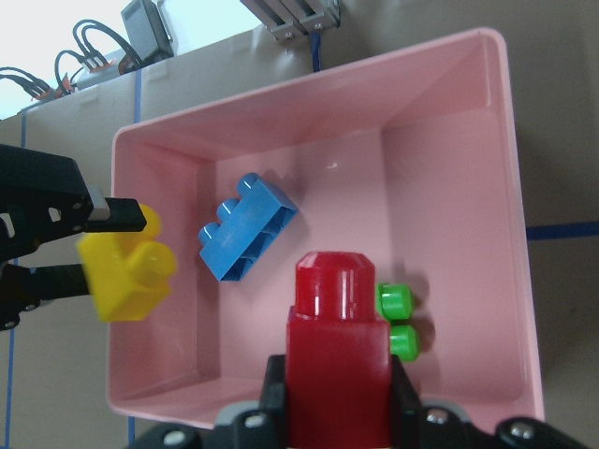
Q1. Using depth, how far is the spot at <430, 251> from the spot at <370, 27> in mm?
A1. My estimate is 210 mm.

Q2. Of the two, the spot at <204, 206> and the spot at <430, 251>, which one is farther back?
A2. The spot at <204, 206> is deeper.

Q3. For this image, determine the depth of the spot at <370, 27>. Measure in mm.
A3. 396 mm.

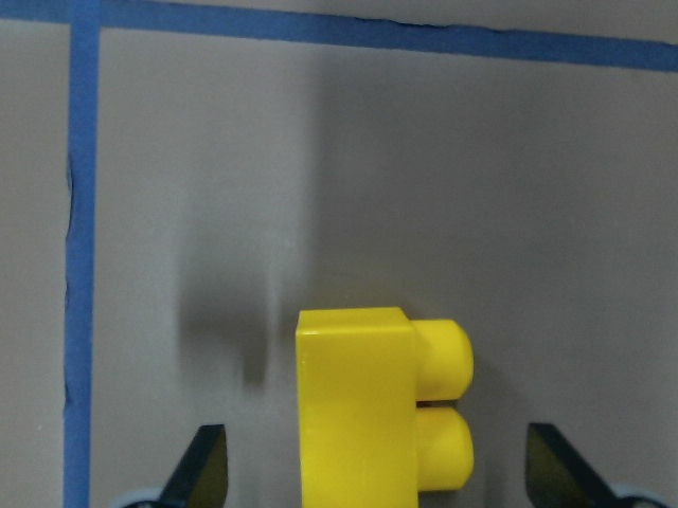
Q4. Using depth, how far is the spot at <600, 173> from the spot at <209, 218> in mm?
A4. My estimate is 143 mm.

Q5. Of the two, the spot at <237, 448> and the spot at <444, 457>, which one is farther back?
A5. The spot at <237, 448> is deeper.

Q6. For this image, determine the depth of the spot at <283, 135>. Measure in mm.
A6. 175 mm.

